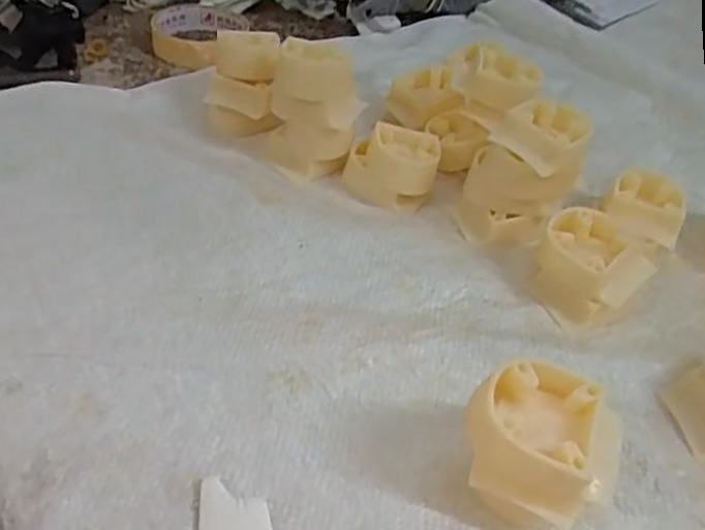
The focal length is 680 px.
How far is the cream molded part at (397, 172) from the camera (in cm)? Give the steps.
Opposite edges: (349, 155), (434, 177)
Physical size ≈ 6.0 cm
Apparent size = sqrt((434 - 349)^2 + (177 - 155)^2) = 88 px
Distance from the camera = focal length * physical size / apparent size = 680 * 6.0 / 88 = 46.4 cm
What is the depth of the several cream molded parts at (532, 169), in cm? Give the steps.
Opposite edges: (569, 105), (473, 243)
Physical size ≈ 10.7 cm
Apparent size = sqrt((569 - 473)^2 + (243 - 105)^2) = 168 px
Distance from the camera = focal length * physical size / apparent size = 680 * 10.7 / 168 = 43.3 cm
